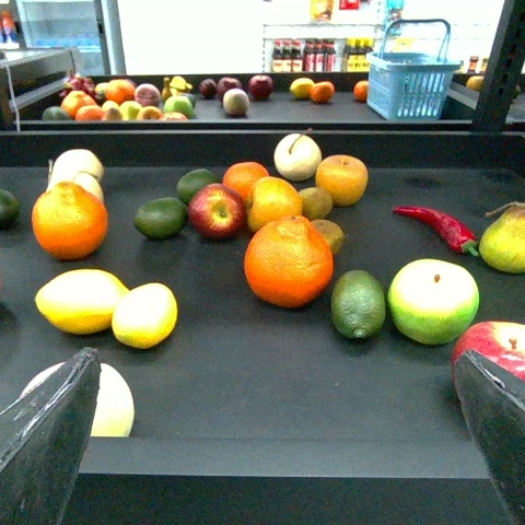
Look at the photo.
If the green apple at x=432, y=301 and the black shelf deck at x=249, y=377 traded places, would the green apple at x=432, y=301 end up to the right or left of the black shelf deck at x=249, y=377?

left

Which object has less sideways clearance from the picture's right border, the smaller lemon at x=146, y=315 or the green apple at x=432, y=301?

the green apple

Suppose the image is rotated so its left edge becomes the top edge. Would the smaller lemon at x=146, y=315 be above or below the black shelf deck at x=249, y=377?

above

